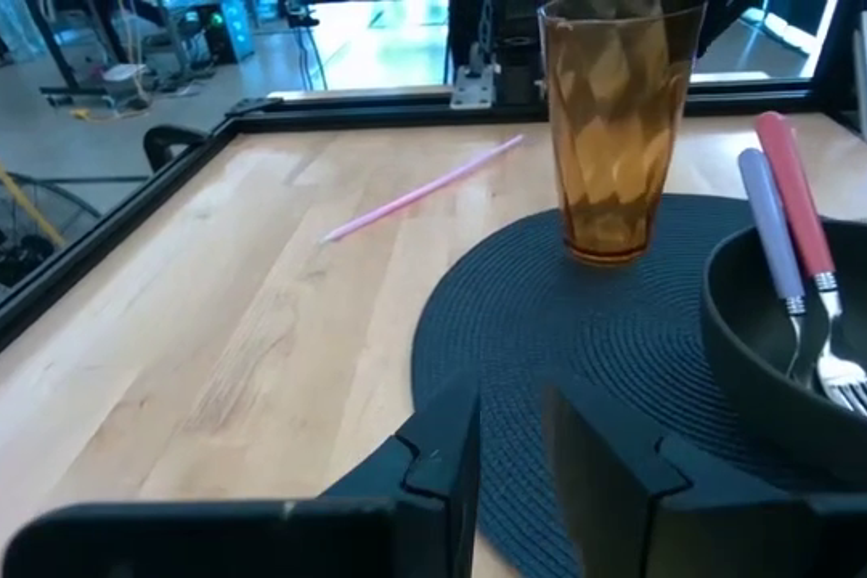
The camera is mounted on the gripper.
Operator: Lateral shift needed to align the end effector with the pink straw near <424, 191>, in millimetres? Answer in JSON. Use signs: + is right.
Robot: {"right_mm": -45}
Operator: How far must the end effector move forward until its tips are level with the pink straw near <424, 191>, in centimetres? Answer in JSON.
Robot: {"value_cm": 41.3}
